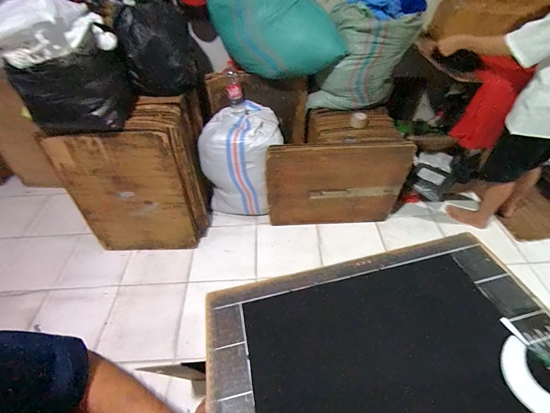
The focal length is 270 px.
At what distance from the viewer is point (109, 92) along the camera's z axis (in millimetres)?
1214

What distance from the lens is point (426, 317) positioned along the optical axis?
2.125 ft

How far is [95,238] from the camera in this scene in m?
1.728

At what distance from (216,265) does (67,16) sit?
136.3 cm

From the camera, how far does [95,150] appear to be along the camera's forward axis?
4.345 ft

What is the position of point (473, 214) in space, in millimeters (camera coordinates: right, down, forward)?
(1253, 50, 1684)

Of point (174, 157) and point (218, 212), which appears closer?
point (174, 157)

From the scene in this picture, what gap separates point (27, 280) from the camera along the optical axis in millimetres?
1653

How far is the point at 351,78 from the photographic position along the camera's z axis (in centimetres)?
151.2

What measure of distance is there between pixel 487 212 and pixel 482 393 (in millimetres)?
1458

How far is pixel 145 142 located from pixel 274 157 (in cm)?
64.4

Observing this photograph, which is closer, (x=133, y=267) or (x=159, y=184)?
(x=159, y=184)

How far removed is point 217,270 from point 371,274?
1.109 m

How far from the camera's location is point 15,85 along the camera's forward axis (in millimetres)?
1183

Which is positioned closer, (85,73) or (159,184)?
(85,73)

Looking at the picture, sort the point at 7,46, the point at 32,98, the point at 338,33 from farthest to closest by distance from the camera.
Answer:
the point at 338,33, the point at 32,98, the point at 7,46

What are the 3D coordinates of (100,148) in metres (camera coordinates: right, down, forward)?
(-0.867, -0.285, 1.319)

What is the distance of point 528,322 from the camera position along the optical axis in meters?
0.605

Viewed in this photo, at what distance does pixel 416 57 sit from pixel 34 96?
1947mm

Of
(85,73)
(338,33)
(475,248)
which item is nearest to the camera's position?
(475,248)

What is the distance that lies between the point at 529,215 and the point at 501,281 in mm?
1554

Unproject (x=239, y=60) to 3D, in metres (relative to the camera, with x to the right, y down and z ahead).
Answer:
(-0.201, -0.824, 1.501)

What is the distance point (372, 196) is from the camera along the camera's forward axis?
1647 mm
